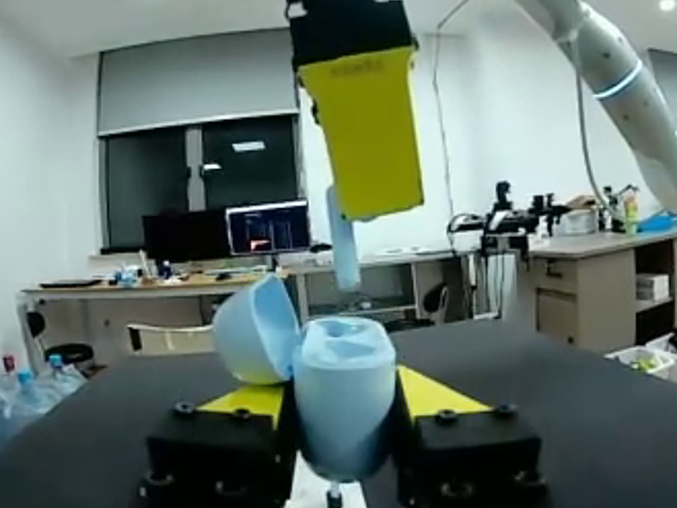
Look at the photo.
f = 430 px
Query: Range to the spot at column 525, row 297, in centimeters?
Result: 209.8 cm or so.
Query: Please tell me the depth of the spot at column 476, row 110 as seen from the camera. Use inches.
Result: That's 119.8 in.
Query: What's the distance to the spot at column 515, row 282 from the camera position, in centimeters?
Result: The spot at column 515, row 282 sits about 220.5 cm away.
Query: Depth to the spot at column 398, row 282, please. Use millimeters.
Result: Estimated at 2871 mm.
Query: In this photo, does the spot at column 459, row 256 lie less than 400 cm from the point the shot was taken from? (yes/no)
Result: Yes.
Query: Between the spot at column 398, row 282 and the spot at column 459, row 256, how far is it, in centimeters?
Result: About 52.8 cm apart.
